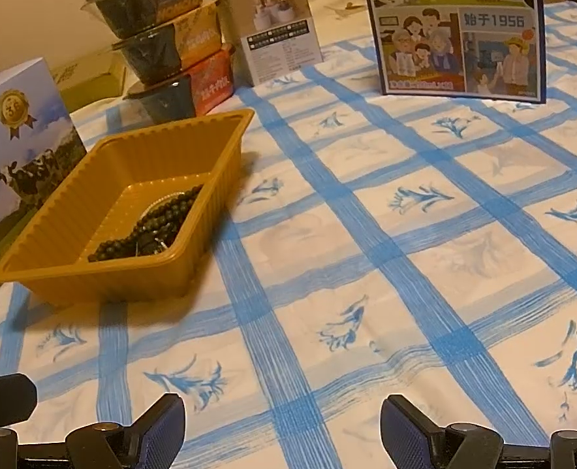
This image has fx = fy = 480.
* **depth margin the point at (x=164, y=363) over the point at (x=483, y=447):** 10 in
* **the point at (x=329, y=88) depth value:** 28 in
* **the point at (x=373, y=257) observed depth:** 15 in
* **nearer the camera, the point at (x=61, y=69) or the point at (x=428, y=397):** the point at (x=428, y=397)
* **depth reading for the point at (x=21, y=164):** 20 in
